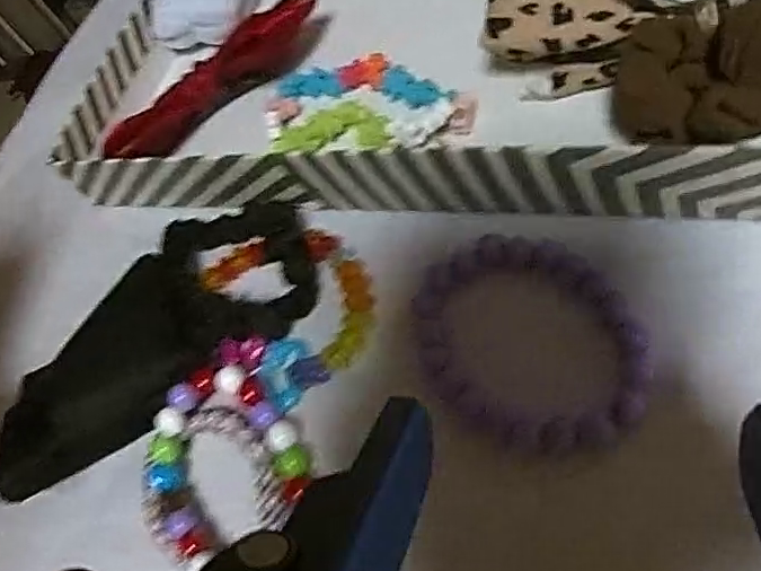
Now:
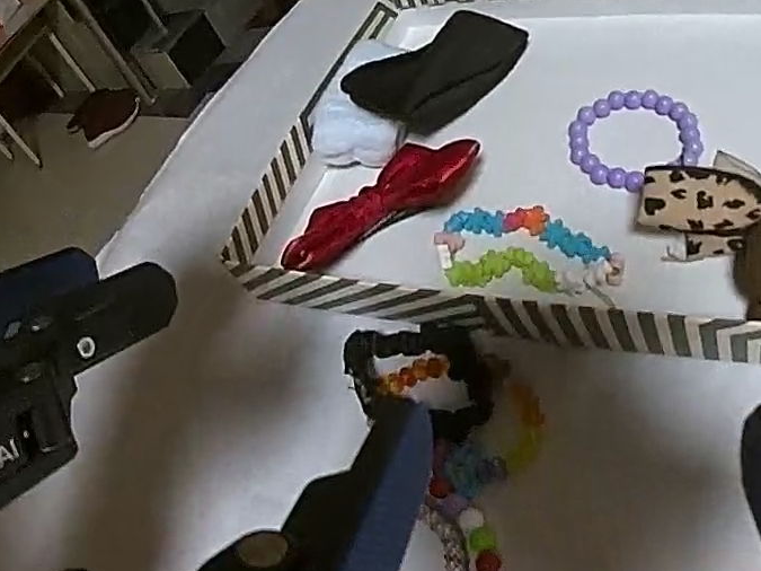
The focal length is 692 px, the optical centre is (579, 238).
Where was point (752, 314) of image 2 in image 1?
[624, 144]
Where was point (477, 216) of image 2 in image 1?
[314, 77]
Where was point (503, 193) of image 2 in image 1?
[346, 51]
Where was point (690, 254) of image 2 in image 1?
[556, 89]
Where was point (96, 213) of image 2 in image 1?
hidden
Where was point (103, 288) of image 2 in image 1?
moved
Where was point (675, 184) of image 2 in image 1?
out of view
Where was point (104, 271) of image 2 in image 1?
out of view
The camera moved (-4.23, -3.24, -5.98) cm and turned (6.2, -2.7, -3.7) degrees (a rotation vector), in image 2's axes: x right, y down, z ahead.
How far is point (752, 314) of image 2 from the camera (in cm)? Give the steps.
Match in image 1: (624, 144)
Lens distortion: small
Without the rotation = (624, 144) rotated by (-6.2, 2.7, 3.7) degrees = (660, 223)
Parallax in x = 660 − 752 = -92 px
Pixels from centre = 660 − 579 = 81 px
Depth = (focal length × move right − pixels from centre × move ahead) / parallax = (692 × (-4.23) − 81 × (-5.98)) / (-92) = (-2927.16 − (-484.38)) / (-92) = -2442.78 / (-92) = 26.6 cm
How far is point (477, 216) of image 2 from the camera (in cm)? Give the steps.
Match in image 1: (314, 77)
Lens distortion: too large to triangulate
Depth ≈ 33.1 cm
